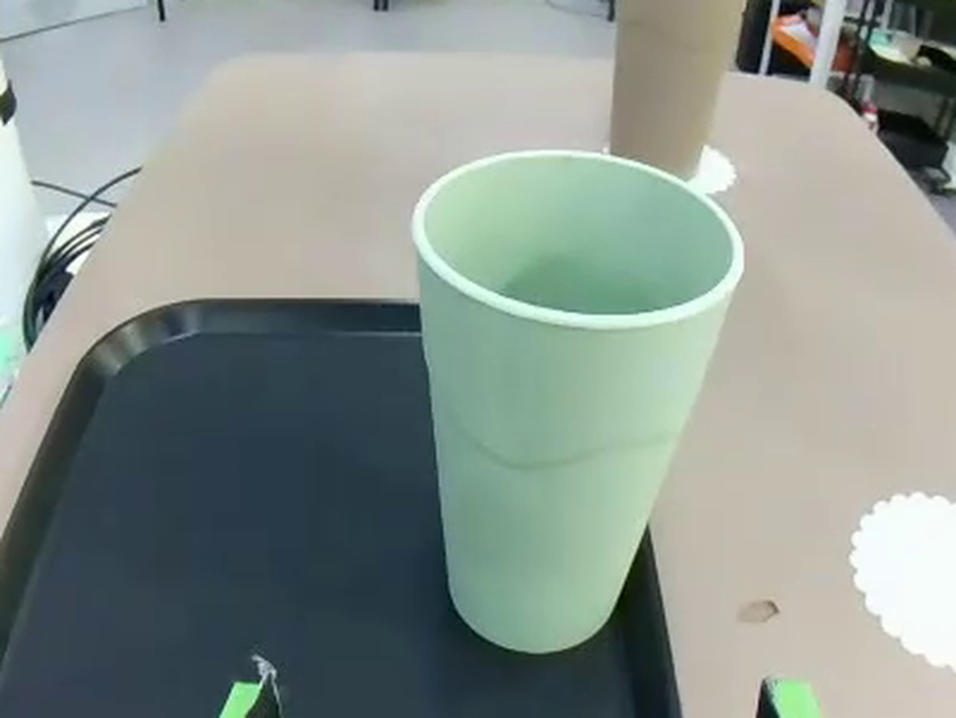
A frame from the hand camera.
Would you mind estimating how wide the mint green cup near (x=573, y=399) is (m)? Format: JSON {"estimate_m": 0.074}
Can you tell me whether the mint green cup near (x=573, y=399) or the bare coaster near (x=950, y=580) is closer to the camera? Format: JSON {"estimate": "mint green cup"}
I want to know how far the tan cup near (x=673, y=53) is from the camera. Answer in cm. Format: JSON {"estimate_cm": 49.8}
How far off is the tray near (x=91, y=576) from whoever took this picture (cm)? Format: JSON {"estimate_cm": 32.1}
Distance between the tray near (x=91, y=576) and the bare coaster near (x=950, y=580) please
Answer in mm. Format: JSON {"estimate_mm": 365}
